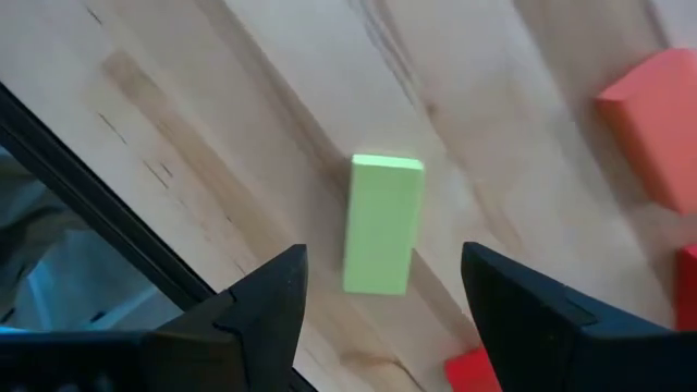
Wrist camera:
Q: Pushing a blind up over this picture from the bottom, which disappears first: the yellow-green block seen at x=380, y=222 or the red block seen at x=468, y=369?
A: the red block
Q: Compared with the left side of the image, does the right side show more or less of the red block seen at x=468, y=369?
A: more
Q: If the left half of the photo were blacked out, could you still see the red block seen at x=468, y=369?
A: yes
